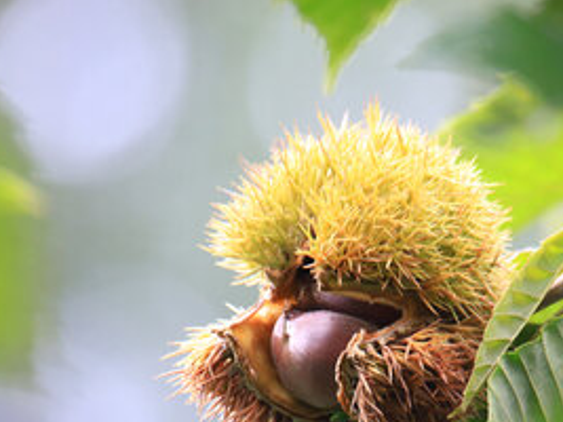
Input: Report the depth value at the brown chestnut nut near (313, 353).
Output: ~41.8 cm.
Input: In the actual world, the brown chestnut nut near (313, 353) is how far from the green leaf near (534, 288)?
Output: ~6.8 cm.
Input: Give me the range from the camera to point (431, 292).
Output: ~42.3 cm.
